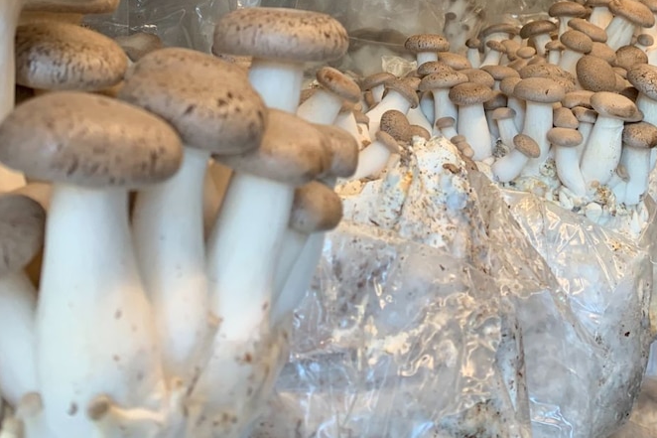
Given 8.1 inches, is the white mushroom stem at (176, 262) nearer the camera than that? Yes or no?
no
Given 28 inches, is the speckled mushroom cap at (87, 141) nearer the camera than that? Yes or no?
yes
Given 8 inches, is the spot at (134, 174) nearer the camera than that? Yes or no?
no
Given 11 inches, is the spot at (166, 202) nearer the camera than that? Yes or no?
no
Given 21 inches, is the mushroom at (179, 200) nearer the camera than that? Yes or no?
yes
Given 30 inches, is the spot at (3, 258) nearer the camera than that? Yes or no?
yes
